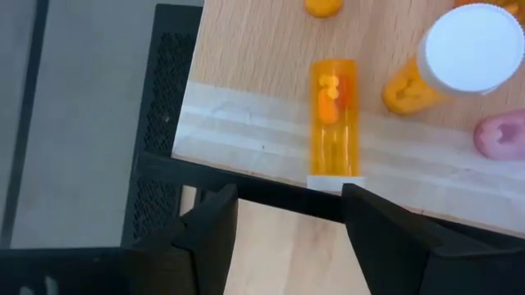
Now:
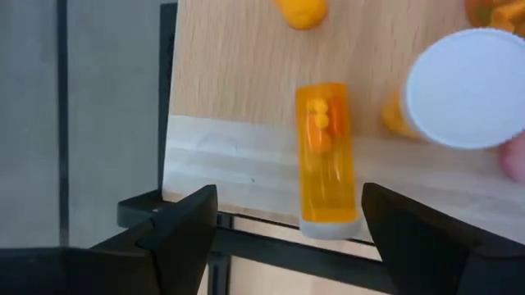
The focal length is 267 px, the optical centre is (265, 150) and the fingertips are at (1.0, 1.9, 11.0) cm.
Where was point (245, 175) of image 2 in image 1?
[256, 142]
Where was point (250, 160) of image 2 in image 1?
[262, 128]
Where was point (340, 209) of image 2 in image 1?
[345, 167]
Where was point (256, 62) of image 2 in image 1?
[276, 42]
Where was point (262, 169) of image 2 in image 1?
[273, 137]
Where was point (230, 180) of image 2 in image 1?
[242, 146]
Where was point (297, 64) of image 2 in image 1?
[313, 47]
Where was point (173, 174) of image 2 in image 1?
[185, 138]
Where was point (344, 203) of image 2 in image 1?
[350, 163]
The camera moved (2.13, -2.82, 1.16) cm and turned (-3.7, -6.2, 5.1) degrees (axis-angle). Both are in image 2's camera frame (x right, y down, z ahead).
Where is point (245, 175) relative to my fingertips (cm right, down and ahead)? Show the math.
Same point in image 1: (256, 142)
Lens distortion: small
Corrected for the turn = (256, 142) rotated by (3.7, 6.2, -5.1) degrees = (283, 124)
Shift in y = 124 - 175 = -51 px
Pixels from centre = 124 - 150 = -26 px
Depth = (focal length · move down - pixels from centre · move ahead) / shift = (267 · (-2.82) - (-26) · 1.16) / (-51) = (-752.94 - (-30.16)) / (-51) = -722.78 / (-51) = 14.2 cm
Right of the camera = (x - centre x) · depth / focal length = (245 - 265) · 14.2 / 267 = -1.1 cm
Down from the camera = (y - centre y) · depth / focal length = (175 - 150) · 14.2 / 267 = 1.3 cm
Offset = (right, down, depth) - fingertips = (-1.1, 1.3, 14.2) - (1.0, 1.9, 11.0) = (-2.1, -0.6, 3.2) cm
If I closed now, would that point be between the fingertips? no
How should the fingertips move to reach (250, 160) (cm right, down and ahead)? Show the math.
Same point in image 1: (262, 128)
Lens distortion: small
Corrected for the turn = (262, 128) rotated by (3.7, 6.2, -5.1) degrees = (288, 109)
Shift in y = 109 - 160 = -51 px
Pixels from centre = 109 - 150 = -41 px
Depth = (focal length · move down - pixels from centre · move ahead) / shift = (267 · (-2.82) - (-41) · 1.16) / (-51) = (-752.94 - (-47.56)) / (-51) = -705.38 / (-51) = 13.8 cm
Right of the camera = (x - centre x) · depth / focal length = (250 - 265) · 13.8 / 267 = -0.8 cm
Down from the camera = (y - centre y) · depth / focal length = (160 - 150) · 13.8 / 267 = 0.5 cm
Offset = (right, down, depth) - fingertips = (-0.8, 0.5, 13.8) - (1.0, 1.9, 11.0) = (-1.8, -1.4, 2.8) cm
If I closed now, would that point be between the fingertips? no
